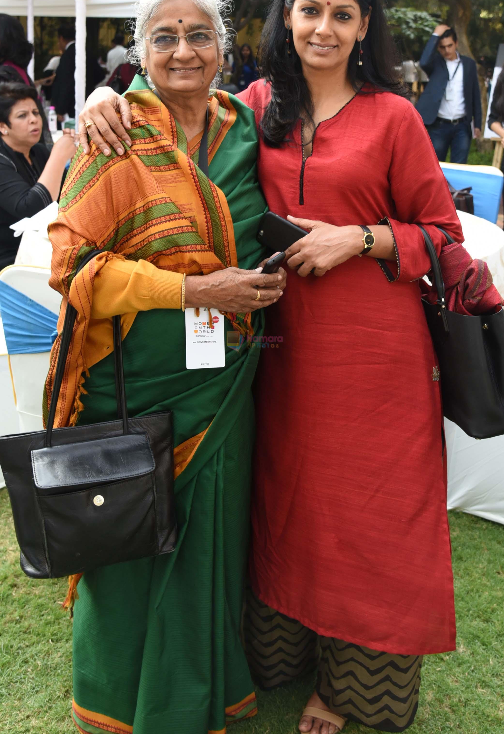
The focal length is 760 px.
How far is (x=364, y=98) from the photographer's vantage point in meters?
1.87

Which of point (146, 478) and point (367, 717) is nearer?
point (146, 478)

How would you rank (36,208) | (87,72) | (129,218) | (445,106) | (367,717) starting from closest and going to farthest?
(129,218) < (367,717) < (36,208) < (445,106) < (87,72)

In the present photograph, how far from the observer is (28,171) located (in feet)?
13.9

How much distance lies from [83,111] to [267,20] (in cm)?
59

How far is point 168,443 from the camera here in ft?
6.10

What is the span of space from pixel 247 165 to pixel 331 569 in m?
1.06

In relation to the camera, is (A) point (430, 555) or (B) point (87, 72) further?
(B) point (87, 72)

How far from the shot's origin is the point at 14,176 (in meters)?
3.97

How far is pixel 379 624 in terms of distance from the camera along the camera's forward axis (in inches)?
77.3

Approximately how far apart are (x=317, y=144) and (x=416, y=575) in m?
1.11

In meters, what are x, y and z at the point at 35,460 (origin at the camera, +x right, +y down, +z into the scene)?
(-0.49, 0.21, 1.73)

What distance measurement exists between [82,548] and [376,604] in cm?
76

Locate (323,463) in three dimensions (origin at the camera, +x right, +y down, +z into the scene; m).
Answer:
(0.19, 0.25, 1.97)

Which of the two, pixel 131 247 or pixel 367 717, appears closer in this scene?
pixel 131 247

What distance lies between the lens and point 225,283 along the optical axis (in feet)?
5.70

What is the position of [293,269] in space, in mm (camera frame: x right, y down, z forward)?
(103, -242, 1867)

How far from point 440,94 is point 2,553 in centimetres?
625

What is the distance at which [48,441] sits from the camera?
1.75 metres

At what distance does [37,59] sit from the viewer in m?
13.2

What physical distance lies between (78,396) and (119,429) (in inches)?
5.7

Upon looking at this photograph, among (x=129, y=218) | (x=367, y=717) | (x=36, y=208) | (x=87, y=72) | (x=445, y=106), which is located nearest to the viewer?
(x=129, y=218)

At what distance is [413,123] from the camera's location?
6.01 ft
